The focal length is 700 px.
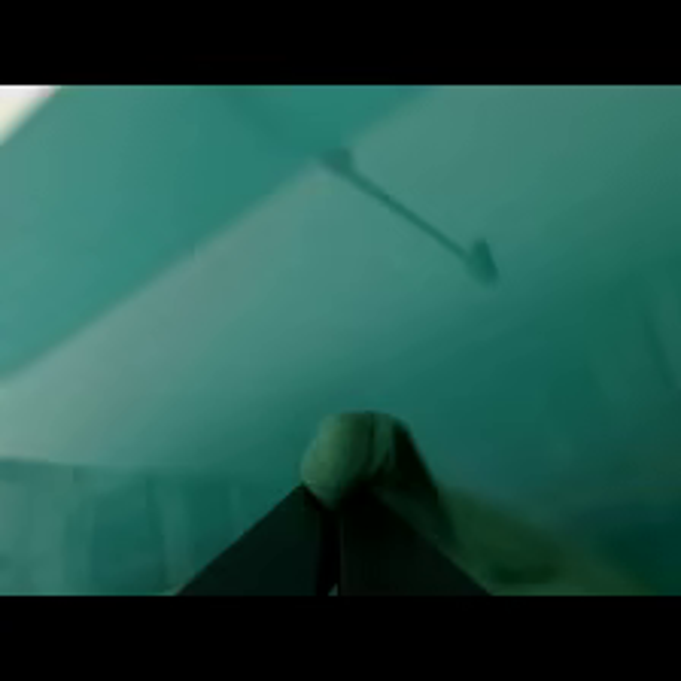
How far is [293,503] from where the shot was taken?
14.3 centimetres

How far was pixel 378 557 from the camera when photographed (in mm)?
117
